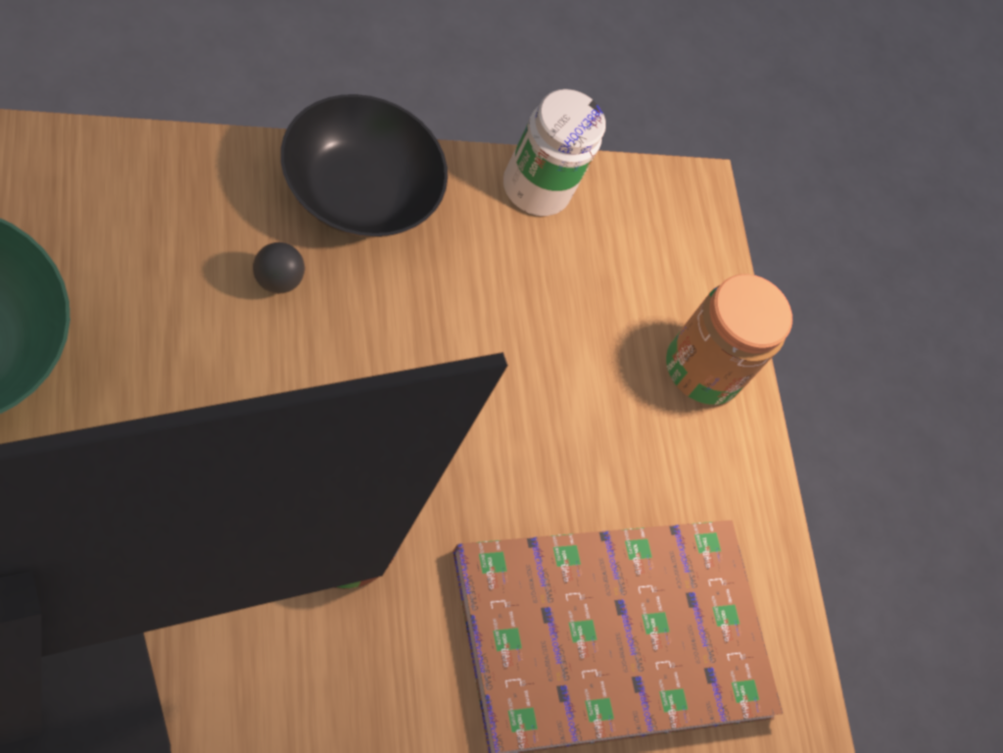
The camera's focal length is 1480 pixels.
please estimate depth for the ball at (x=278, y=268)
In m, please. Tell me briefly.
Estimated at 1.198 m.
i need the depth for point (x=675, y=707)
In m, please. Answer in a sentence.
It's 1.143 m away.
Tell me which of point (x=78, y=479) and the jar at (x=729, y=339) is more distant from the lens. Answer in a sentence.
My answer is the jar at (x=729, y=339).
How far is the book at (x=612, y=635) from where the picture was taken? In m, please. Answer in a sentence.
The depth is 1.156 m.
